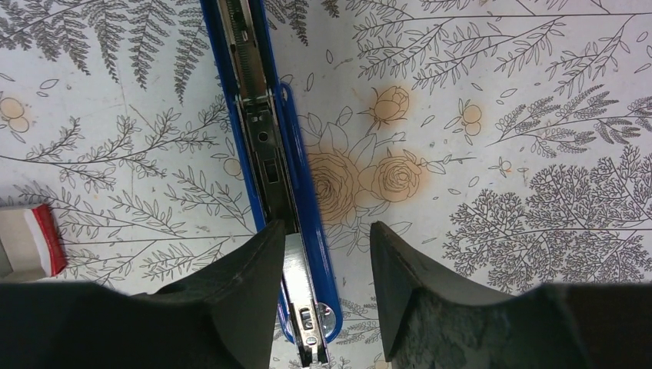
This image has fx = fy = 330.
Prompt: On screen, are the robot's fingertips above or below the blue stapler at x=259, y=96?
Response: below

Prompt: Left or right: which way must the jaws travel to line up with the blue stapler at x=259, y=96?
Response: left

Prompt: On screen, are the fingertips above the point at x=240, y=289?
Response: yes

